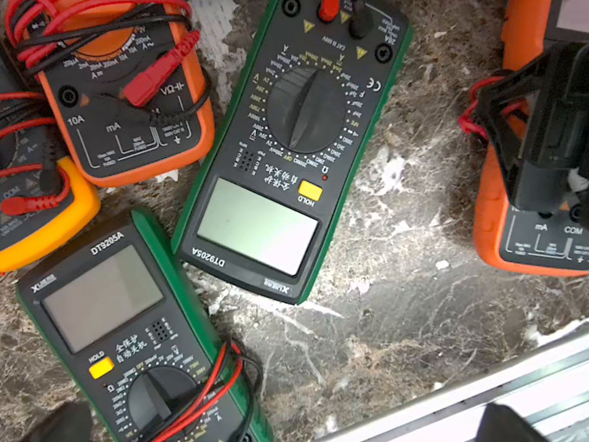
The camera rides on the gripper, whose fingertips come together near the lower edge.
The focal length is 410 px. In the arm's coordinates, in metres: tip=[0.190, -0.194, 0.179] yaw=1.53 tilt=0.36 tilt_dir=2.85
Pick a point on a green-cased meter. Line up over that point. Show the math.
Green-cased meter: pixel (141, 336)
Spot straight below the gripper: (260, 254)
Offset right in the image ≈ -0.069 m
Offset up in the image ≈ -0.044 m
Image right, in the arm's axes = (cos(yaw), sin(yaw)) = (cos(1.53), sin(1.53)) = (0.041, 0.999)
Image up, in the arm's axes = (-sin(yaw), cos(yaw)) = (-0.999, 0.041)
Move = offset right × image right + offset up × image up = -0.069 × (0.041, 0.999) + (-0.044) × (-0.999, 0.041) = (0.041, -0.071) m
New position = tip + move = (0.190, -0.194) + (0.041, -0.071) = (0.231, -0.265) m
Length of the move = √(0.041² + (-0.071)²) = 0.082 m
Lined up already (within 0.02 m)? 0.082 ≥ 0.02, so no
